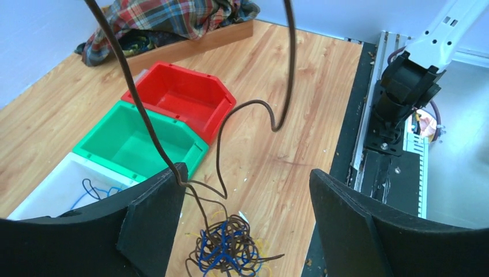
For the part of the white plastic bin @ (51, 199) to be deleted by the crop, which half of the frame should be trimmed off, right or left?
Left.
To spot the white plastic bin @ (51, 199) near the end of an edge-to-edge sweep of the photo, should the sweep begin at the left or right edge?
Right.
